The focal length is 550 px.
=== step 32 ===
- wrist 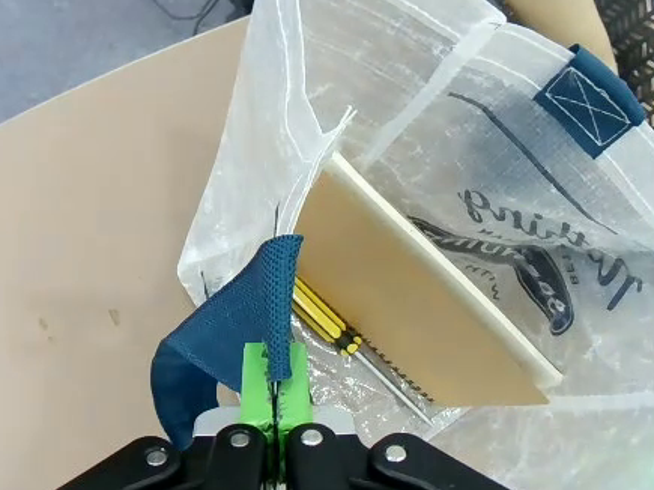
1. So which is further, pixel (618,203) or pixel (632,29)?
It's pixel (632,29).
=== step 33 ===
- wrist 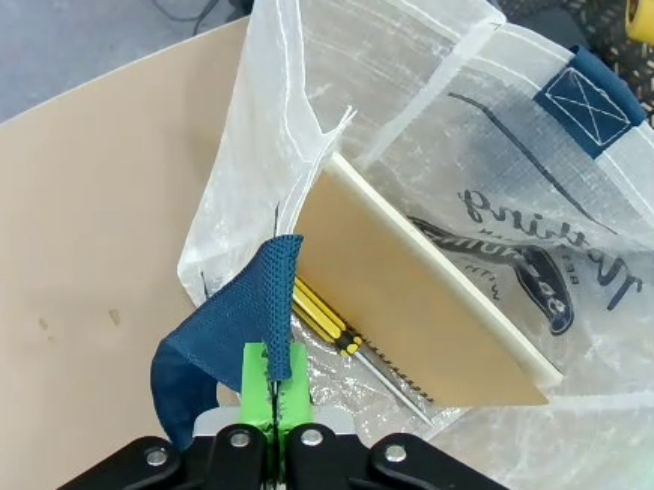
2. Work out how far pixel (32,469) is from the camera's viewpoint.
Somewhere near 0.367m.
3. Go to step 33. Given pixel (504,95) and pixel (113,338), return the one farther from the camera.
Pixel (113,338), I'd say.
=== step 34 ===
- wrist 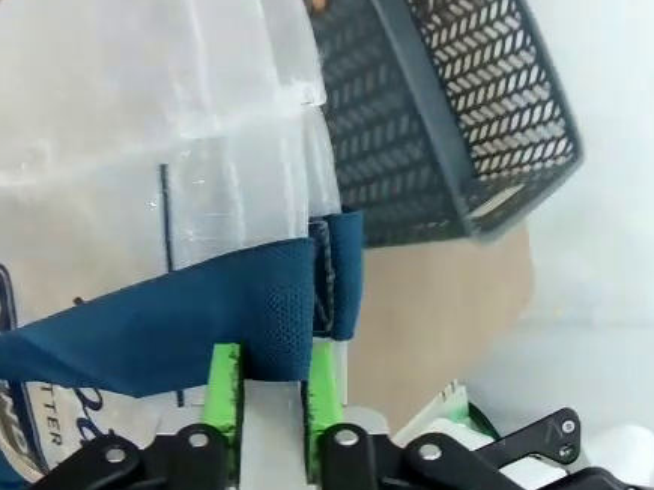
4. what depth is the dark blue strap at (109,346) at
The dark blue strap at (109,346) sits about 0.158m away.
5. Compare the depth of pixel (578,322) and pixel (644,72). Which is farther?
I'd go with pixel (578,322).
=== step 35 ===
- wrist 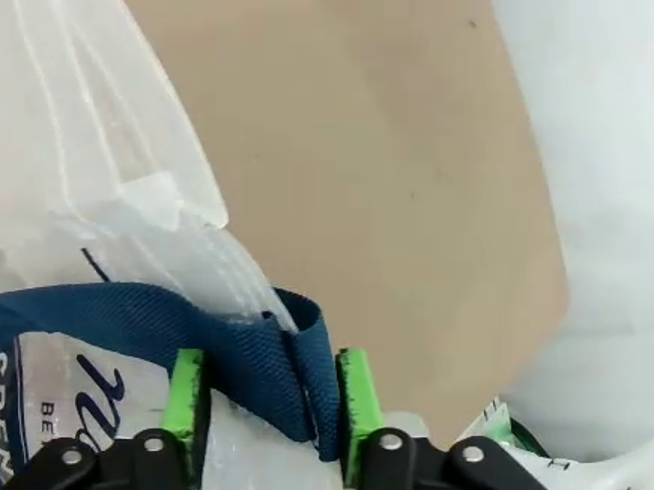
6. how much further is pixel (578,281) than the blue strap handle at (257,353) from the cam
Something like 1.245m.
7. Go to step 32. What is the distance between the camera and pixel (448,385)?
Somewhere near 0.401m.
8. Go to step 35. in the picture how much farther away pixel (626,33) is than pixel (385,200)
Roughly 0.494m farther from the camera.
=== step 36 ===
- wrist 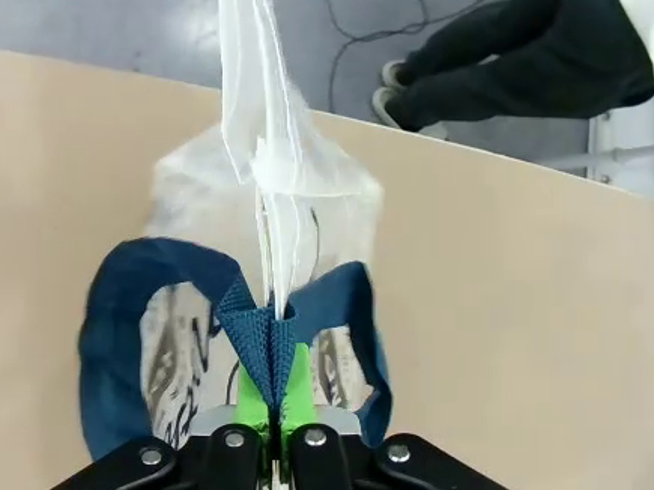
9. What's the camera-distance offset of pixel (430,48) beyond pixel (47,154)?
0.927m more distance.
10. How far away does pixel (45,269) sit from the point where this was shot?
Looks like 0.434m.
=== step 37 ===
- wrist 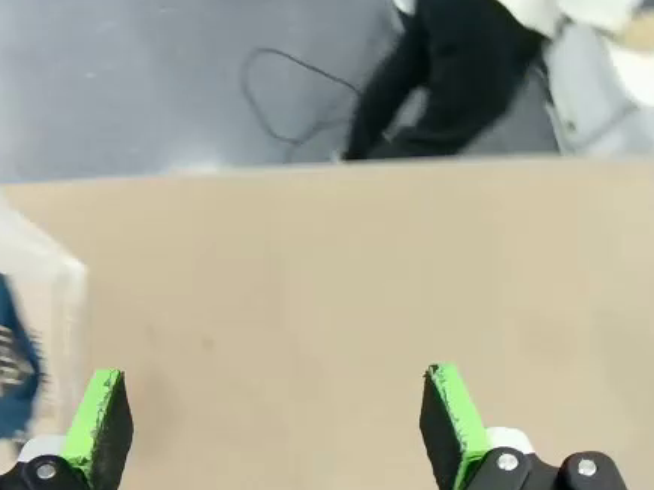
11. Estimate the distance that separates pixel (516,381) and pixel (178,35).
Around 1.512m.
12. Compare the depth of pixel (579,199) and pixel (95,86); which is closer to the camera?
I'd say pixel (579,199).
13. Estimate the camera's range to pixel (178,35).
Somewhere near 1.649m.
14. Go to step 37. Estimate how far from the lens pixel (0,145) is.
Pixel (0,145) sits about 1.371m away.
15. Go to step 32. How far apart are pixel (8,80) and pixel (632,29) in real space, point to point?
Looks like 1.375m.
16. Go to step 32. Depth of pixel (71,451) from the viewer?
Close to 0.378m.
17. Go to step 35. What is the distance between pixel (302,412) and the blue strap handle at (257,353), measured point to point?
They're about 0.019m apart.
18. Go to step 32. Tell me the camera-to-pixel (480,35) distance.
Roughly 0.192m from the viewpoint.
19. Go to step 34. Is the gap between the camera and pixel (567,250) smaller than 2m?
Yep.
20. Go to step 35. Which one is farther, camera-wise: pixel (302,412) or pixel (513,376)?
Farther: pixel (513,376)
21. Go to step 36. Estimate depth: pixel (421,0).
That's 1.607m.
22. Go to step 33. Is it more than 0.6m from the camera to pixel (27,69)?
Yep.
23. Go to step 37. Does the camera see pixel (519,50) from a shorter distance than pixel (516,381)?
Nope.
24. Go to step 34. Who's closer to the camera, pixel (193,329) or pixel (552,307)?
Pixel (193,329) is closer.
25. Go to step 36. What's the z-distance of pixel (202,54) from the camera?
1.334m from the camera.
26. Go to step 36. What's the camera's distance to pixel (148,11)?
Estimated at 1.279m.
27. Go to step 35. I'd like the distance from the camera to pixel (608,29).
Around 1.080m.
